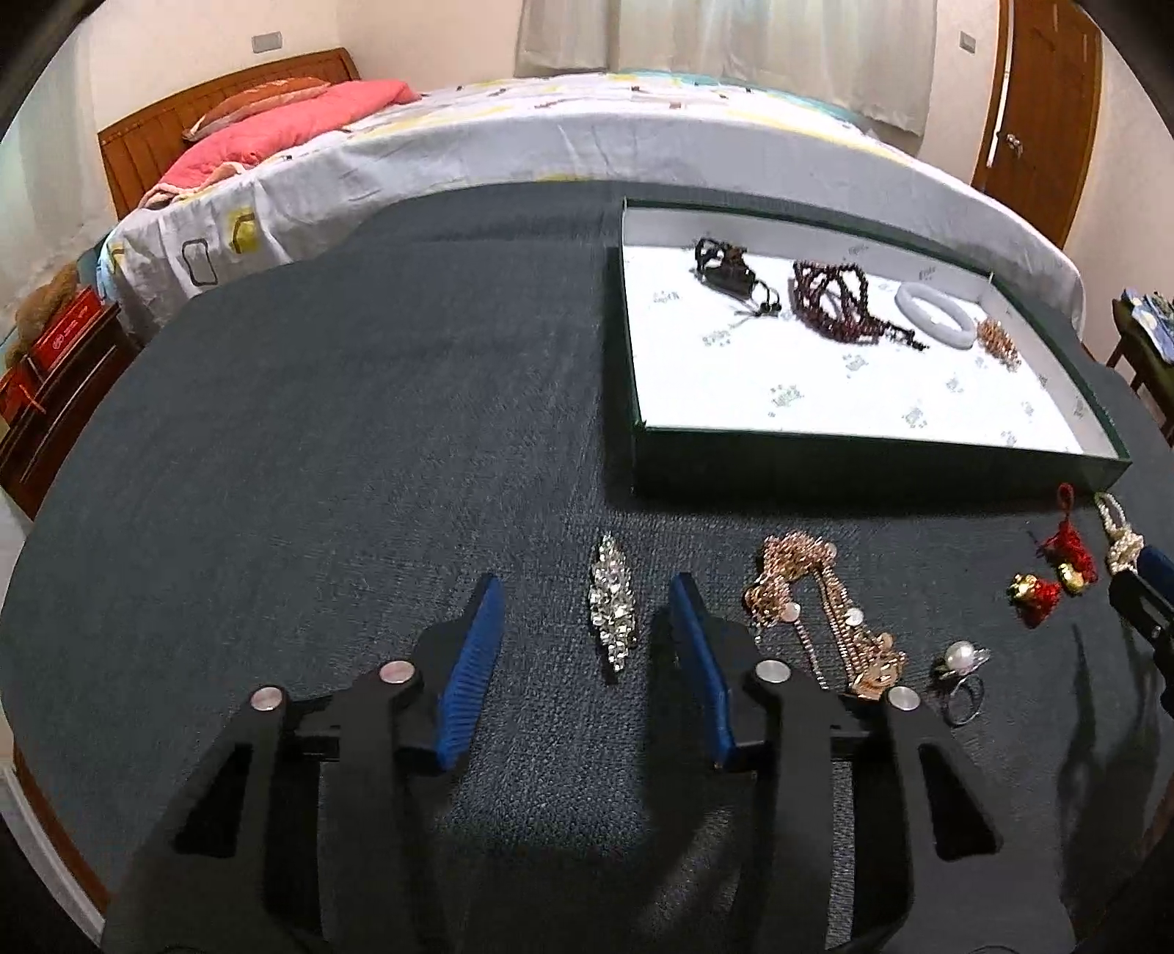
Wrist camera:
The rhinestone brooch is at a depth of 0.12 m.
